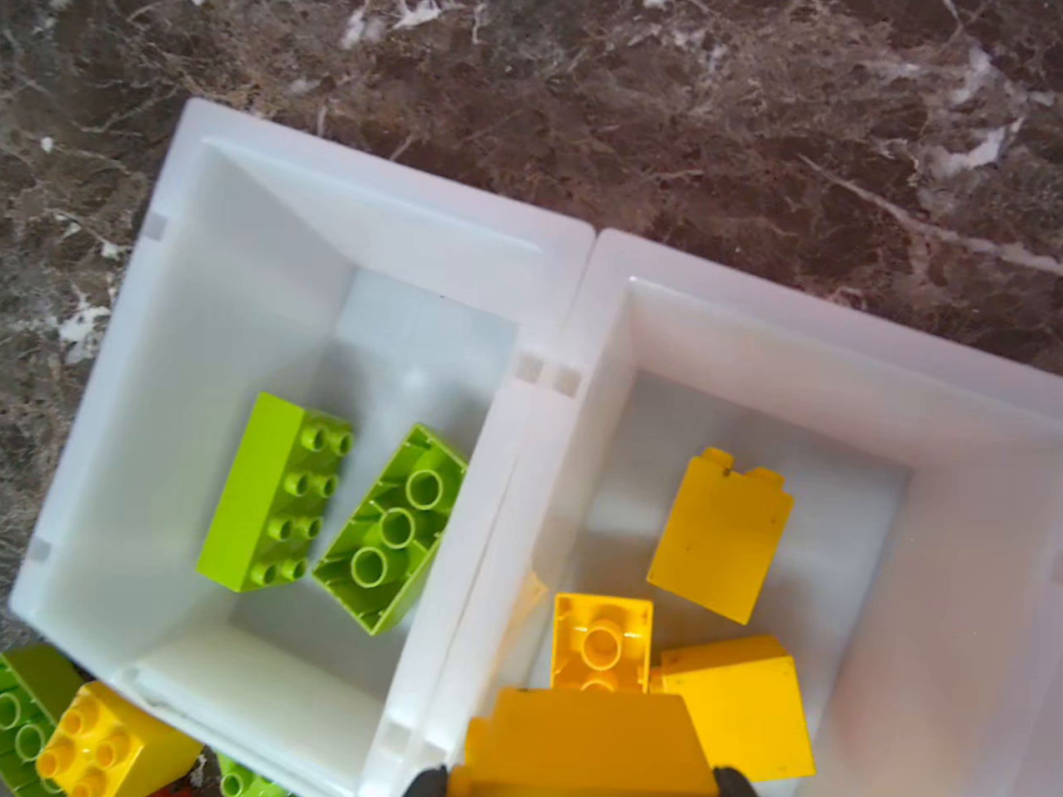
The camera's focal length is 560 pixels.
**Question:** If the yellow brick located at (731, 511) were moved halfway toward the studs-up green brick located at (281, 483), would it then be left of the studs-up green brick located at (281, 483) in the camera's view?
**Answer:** no

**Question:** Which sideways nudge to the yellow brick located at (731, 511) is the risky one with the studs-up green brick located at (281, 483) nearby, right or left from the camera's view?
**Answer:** left

